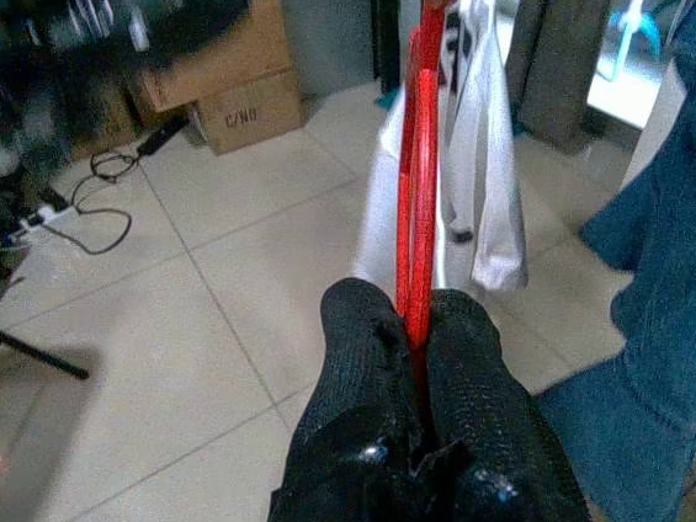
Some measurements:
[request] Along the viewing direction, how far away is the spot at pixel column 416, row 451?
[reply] The spot at pixel column 416, row 451 sits about 0.062 meters away.
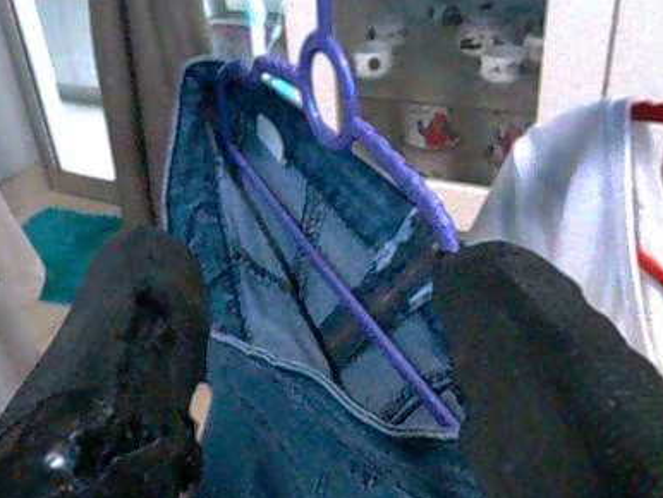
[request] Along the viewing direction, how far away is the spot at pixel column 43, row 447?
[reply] The spot at pixel column 43, row 447 sits about 0.060 meters away.
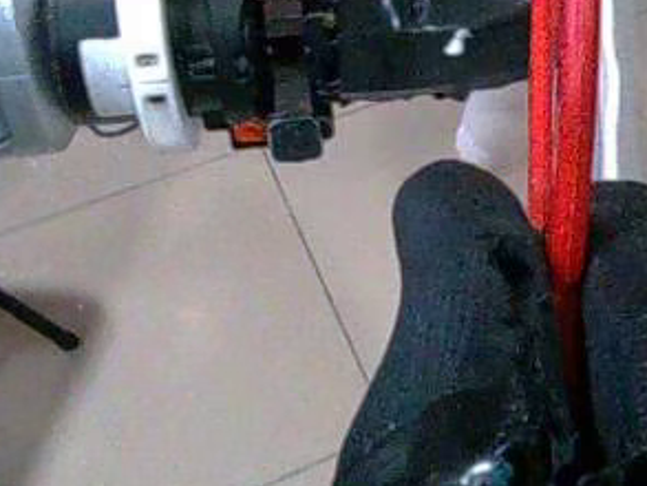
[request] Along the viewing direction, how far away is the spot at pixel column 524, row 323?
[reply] The spot at pixel column 524, row 323 sits about 0.070 meters away.
